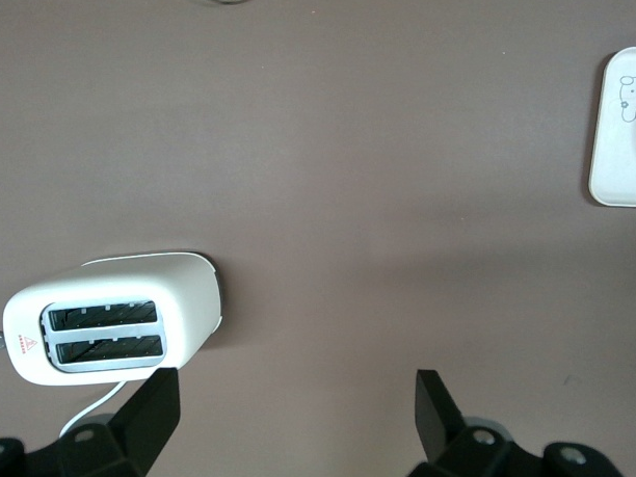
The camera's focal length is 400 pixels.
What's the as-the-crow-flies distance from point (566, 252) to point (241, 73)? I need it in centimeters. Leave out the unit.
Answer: 55.4
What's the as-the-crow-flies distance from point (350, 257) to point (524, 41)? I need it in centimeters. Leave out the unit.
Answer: 39.7
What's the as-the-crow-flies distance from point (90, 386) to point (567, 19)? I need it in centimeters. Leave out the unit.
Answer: 90.7
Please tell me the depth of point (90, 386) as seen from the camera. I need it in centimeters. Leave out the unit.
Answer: 64.4
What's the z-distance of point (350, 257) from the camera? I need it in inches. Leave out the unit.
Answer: 24.1
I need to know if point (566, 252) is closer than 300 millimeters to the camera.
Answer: No.
